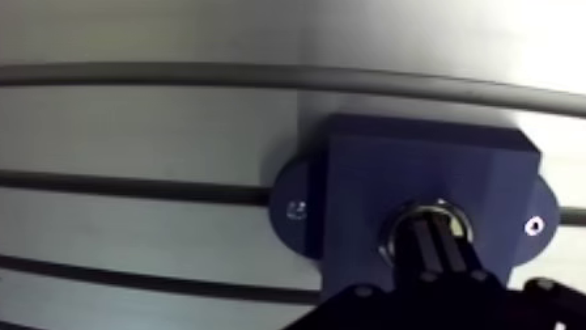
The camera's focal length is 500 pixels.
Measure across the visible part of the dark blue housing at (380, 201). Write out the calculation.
True size ≈ 11.3 cm
Opposite edges: (268, 213), (547, 185)
Size in the image = √((547 - 268)² + (213 - 185)²) = 280 px
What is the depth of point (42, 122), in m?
0.189
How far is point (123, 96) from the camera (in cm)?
18.4
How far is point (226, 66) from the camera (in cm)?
18.6
